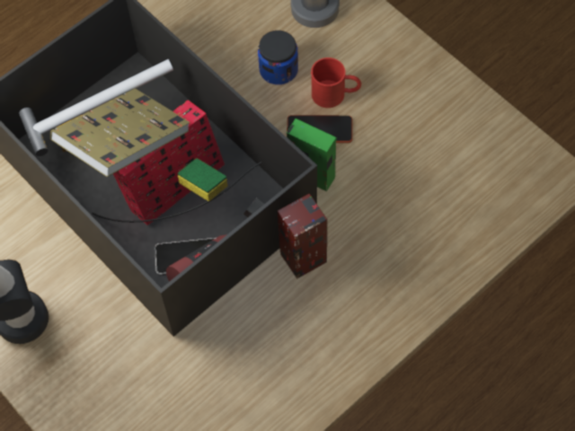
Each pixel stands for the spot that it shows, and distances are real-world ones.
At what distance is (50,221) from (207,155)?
36.3 cm

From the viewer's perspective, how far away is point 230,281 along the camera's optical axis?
7.987 feet

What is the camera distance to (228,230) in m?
2.526

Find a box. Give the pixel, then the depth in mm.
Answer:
(316,150), 2436 mm

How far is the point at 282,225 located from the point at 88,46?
622 mm

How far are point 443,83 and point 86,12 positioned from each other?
1543 millimetres

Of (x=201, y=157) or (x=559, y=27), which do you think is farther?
(x=559, y=27)

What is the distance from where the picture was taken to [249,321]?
2432 mm

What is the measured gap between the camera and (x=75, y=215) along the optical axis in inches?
94.37

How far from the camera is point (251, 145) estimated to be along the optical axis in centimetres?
255.0

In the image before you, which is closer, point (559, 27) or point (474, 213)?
point (474, 213)

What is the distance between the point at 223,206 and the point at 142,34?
0.431 m

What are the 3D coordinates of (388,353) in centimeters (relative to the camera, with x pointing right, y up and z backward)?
(20.3, -27.6, -239.3)

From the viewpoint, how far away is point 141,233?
2528 millimetres

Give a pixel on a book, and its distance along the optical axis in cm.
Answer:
[119,132], 237.8 cm

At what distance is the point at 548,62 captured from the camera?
3.685 m

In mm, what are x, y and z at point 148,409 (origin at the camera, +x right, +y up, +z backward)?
(-273, -381, -2350)

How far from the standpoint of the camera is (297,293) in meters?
2.458
